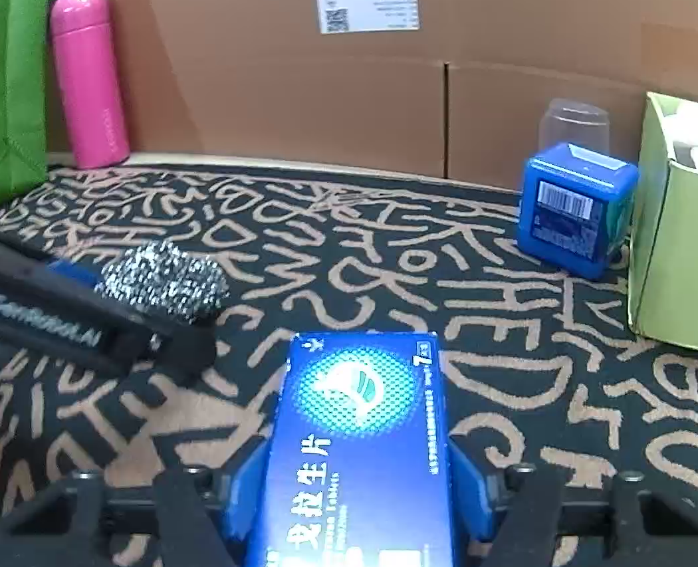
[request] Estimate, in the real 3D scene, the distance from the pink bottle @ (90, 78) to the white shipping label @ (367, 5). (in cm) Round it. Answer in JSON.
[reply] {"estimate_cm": 29}
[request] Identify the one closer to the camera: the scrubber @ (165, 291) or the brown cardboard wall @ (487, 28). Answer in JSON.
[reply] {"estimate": "scrubber"}
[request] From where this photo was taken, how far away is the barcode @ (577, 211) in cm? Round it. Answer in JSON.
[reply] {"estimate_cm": 23}
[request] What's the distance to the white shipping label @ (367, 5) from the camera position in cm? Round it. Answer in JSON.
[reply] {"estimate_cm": 33}
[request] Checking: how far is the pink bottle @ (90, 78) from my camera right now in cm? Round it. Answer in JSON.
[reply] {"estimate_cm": 42}
